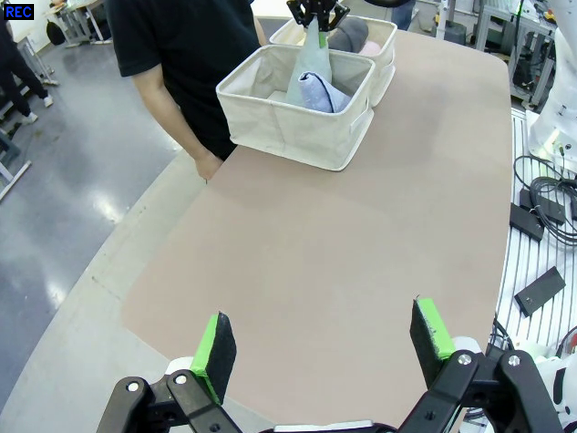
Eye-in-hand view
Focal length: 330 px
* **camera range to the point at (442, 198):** 59 cm.
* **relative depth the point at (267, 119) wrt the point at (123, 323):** 10 cm.
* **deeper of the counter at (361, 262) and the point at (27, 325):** The point at (27, 325).
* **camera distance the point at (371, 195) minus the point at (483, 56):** -27 cm.
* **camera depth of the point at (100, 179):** 204 cm.
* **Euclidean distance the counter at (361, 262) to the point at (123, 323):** 43 cm.
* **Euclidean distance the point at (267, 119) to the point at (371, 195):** 25 cm.
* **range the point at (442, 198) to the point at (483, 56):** 68 cm.
